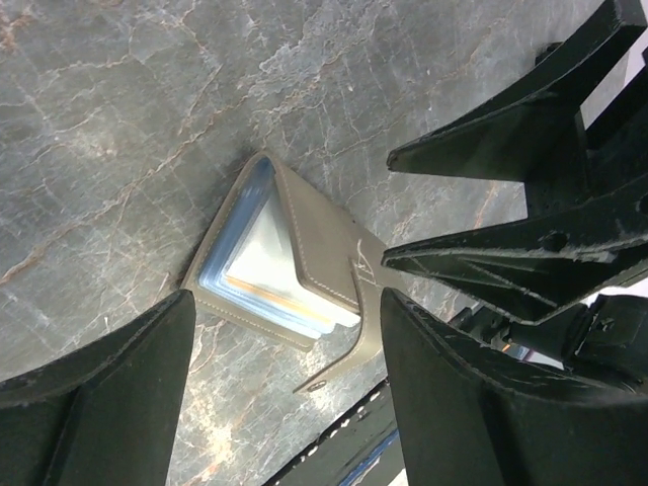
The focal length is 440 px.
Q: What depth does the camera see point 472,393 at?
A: Roughly 76mm.
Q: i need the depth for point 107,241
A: Roughly 174mm from the viewpoint.
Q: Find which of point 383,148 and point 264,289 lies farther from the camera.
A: Point 383,148.
